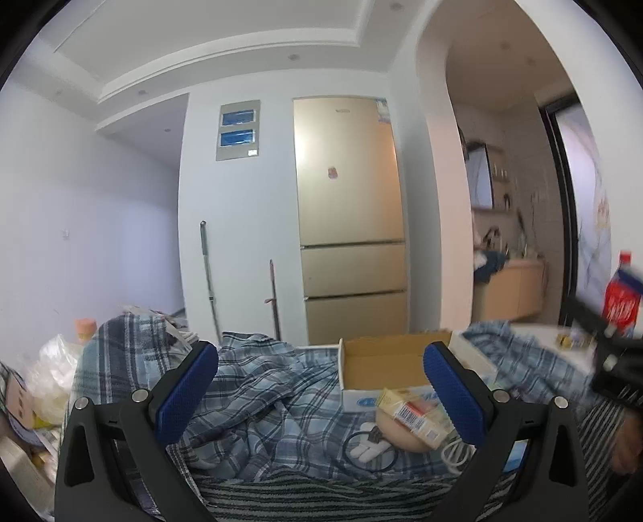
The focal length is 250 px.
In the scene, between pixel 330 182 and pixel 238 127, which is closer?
pixel 330 182

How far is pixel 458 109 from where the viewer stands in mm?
1596

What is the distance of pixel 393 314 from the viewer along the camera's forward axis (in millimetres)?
1205

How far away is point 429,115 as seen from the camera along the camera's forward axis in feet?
3.907

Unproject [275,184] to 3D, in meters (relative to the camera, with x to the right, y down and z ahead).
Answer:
(-0.320, -0.601, 1.615)

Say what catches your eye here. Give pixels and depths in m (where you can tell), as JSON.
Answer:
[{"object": "crumpled blue plaid cloth", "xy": [257, 406], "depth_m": 0.281}, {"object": "black cable", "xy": [370, 454]}]

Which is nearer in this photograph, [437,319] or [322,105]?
[322,105]

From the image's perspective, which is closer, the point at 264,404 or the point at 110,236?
the point at 264,404

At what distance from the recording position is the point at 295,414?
30.2 centimetres

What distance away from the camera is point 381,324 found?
1.207 meters

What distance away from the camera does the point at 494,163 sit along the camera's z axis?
5.396ft

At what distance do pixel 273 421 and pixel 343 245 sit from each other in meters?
0.957

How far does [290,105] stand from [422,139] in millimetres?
1003

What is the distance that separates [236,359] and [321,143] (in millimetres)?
1074

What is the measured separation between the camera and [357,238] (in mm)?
1167

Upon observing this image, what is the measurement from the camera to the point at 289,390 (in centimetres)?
34.1

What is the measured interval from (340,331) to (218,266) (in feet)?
3.251

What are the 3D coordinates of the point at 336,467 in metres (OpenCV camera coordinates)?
(0.016, 0.197, 0.190)
